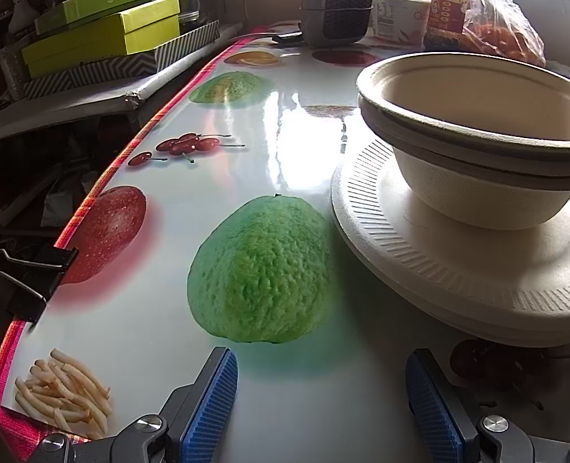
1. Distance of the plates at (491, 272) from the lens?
128 millimetres
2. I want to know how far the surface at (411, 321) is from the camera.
134 millimetres
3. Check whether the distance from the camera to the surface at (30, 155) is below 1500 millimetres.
Yes
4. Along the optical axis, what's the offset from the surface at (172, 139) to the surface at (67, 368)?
-134 millimetres
